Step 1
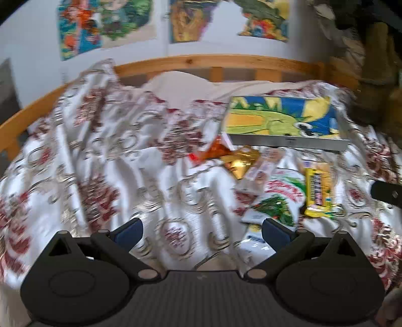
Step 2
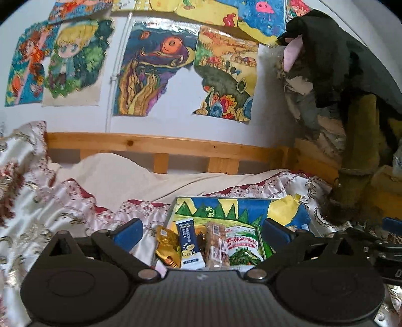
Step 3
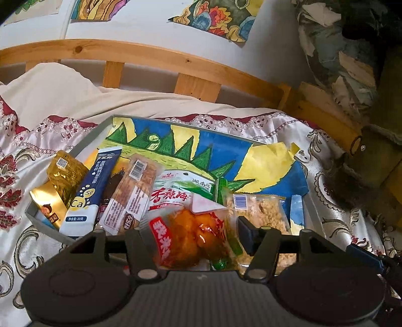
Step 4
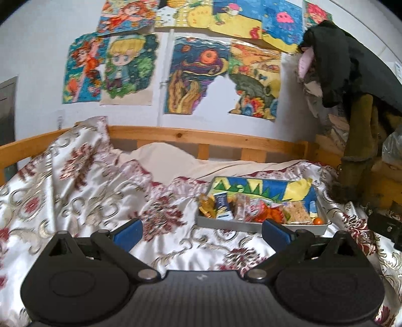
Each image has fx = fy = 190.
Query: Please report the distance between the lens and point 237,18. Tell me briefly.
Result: I'd estimate 65.3 centimetres.
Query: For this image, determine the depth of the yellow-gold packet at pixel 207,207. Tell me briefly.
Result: It's roughly 50.3 centimetres from the lens.
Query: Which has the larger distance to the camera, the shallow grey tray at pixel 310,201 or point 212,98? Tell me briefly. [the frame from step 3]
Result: It's point 212,98.
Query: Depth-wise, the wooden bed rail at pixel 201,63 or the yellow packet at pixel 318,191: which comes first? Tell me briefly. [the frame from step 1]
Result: It's the yellow packet.
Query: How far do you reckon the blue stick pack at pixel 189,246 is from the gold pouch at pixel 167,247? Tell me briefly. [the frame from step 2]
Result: Approximately 4.7 centimetres.
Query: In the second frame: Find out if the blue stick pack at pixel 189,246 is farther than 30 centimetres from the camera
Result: Yes.
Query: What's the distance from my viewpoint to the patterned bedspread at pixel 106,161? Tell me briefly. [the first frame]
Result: Close to 36.8 centimetres.
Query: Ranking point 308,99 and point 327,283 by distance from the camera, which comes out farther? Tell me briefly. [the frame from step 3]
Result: Point 308,99 lies farther out.
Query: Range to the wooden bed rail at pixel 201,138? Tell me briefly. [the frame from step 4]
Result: Estimated at 77.5 centimetres.
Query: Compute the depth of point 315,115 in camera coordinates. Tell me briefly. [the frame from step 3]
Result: That's 45.4 centimetres.
